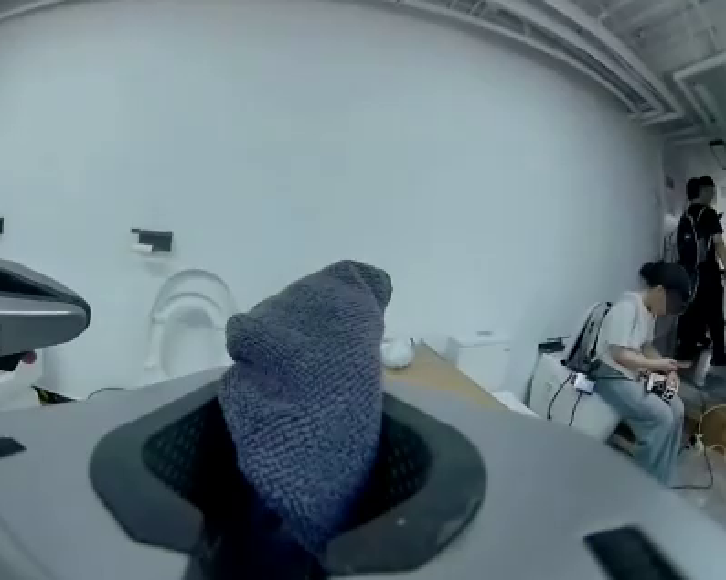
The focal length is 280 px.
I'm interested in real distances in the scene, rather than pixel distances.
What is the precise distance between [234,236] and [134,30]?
4.131 feet

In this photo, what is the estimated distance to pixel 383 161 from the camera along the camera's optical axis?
4.038ft

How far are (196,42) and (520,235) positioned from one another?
6.697 ft

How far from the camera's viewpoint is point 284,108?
1.033 metres

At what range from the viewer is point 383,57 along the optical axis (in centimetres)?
111.8

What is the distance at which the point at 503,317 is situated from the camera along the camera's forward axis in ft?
5.414

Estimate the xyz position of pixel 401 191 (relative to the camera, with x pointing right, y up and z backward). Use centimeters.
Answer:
(19.7, 46.5, -128.9)

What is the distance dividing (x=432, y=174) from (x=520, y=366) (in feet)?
4.439

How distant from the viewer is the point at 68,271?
0.864 m

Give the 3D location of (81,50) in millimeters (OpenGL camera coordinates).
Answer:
(-1403, 1195, -588)

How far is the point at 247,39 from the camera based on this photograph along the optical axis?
0.891 meters

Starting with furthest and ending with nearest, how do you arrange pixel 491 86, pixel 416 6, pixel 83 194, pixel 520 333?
pixel 520 333 > pixel 491 86 > pixel 416 6 > pixel 83 194

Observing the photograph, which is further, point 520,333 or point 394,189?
point 520,333

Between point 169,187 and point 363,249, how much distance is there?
3.090 feet

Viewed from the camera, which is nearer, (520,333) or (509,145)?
(509,145)

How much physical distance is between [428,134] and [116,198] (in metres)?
1.571

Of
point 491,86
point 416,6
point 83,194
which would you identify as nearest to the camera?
point 83,194

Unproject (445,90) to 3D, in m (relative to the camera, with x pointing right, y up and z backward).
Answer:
(0.497, 1.028, -1.256)

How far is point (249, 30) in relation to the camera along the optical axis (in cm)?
88.0

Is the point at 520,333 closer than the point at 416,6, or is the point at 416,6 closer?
the point at 416,6

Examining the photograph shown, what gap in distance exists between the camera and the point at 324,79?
105.7 centimetres

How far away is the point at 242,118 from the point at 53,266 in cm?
122.4

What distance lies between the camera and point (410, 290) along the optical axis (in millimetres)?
1411
